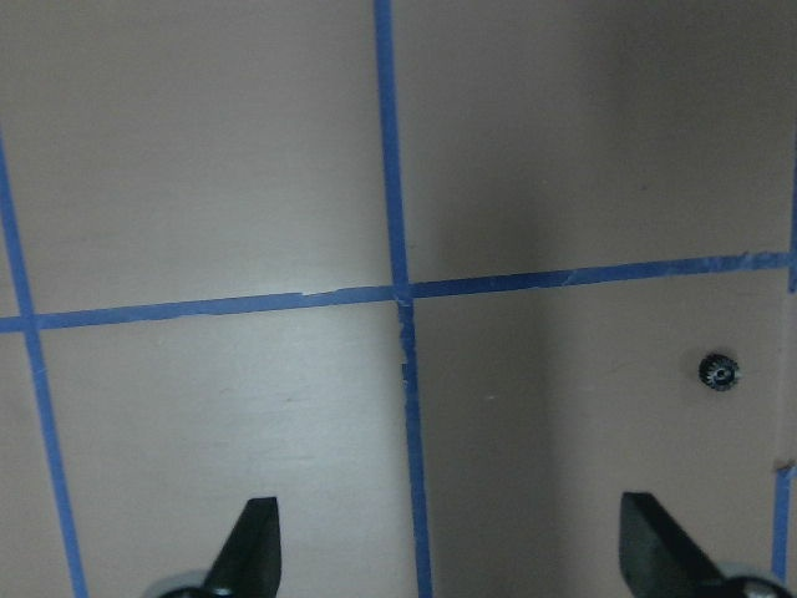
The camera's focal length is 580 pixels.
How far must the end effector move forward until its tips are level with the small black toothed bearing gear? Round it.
7 inches
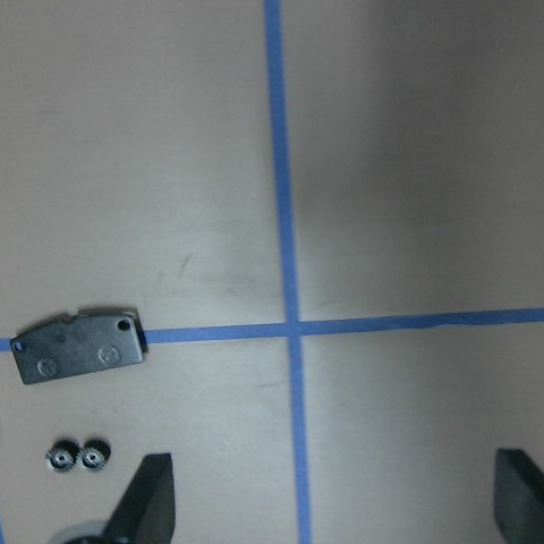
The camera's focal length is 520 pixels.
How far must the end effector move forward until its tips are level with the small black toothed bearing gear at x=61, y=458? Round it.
9 inches
